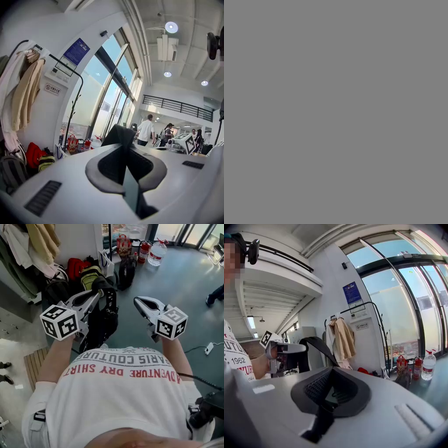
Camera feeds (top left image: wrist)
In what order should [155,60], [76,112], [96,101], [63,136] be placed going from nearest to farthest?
1. [63,136]
2. [76,112]
3. [96,101]
4. [155,60]

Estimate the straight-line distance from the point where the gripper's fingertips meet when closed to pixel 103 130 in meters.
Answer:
2.558

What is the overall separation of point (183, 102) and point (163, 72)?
2.816 metres

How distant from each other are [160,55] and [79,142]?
17.310 feet

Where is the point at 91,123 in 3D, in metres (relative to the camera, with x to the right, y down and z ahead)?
(-0.623, 0.343, 1.957)

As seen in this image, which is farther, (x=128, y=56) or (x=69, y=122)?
(x=128, y=56)

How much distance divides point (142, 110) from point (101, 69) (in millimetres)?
4220

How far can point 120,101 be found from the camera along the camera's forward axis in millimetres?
2975

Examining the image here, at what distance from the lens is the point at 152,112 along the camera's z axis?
175.47 inches

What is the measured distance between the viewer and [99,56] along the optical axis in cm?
150.1

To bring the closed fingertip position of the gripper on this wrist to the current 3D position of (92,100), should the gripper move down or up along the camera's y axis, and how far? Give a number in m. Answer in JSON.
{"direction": "up", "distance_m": 0.379}

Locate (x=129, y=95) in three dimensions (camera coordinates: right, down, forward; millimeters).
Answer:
(972, -898, 3521)

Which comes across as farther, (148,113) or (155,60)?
(148,113)

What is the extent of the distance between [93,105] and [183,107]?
18.634 ft

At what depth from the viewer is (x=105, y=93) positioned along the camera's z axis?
2.047m

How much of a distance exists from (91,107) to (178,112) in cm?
535.3

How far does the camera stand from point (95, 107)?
77.94 inches

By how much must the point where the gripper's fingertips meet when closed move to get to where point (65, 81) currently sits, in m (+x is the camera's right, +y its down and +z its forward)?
(-0.769, -0.523, 0.807)

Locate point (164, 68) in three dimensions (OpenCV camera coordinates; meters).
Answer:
(3.877, -3.395, 3.492)

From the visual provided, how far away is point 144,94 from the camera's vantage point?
4836mm

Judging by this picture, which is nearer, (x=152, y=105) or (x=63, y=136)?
(x=63, y=136)

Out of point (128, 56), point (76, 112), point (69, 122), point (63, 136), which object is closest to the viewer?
point (69, 122)

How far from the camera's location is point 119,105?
9.747 ft

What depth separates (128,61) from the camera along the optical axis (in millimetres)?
2872

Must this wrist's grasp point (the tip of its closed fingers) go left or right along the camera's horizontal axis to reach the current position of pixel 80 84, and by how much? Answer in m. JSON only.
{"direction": "left", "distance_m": 0.784}

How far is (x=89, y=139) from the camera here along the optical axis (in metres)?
1.483

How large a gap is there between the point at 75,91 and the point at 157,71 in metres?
5.864
